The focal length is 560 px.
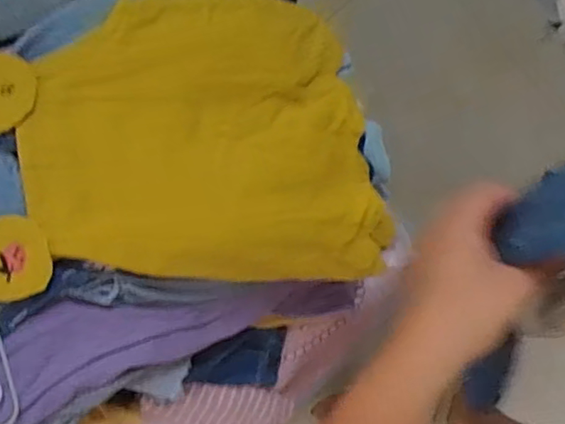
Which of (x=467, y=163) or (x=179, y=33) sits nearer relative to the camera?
(x=179, y=33)

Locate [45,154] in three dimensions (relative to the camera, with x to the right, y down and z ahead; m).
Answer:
(-0.208, -0.050, 0.499)

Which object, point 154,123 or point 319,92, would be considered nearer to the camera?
point 154,123

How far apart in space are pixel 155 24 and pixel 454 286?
0.384 metres

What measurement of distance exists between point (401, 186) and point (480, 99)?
26.1 centimetres

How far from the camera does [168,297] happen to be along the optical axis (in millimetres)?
555

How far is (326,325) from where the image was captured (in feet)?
2.442

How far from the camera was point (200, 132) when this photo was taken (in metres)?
0.550

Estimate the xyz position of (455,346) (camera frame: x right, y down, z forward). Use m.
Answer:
(0.099, 0.077, 0.321)

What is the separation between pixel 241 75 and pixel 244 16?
0.064 m

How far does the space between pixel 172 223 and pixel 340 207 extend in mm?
183

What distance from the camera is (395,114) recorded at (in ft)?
4.135

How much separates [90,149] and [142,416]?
345 mm

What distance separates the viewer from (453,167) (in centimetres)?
127.0

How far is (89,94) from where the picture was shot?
1.713 ft

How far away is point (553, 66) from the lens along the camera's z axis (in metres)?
1.219

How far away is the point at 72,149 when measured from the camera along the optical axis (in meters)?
0.505

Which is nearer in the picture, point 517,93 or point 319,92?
point 319,92

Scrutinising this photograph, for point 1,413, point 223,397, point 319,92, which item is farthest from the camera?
point 223,397

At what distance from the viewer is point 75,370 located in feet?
1.719

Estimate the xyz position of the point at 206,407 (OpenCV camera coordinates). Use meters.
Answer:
(-0.096, 0.248, 0.709)

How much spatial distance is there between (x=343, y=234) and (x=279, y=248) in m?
0.076

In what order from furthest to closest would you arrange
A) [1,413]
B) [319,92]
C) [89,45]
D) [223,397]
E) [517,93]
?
[517,93] > [223,397] > [319,92] > [89,45] > [1,413]
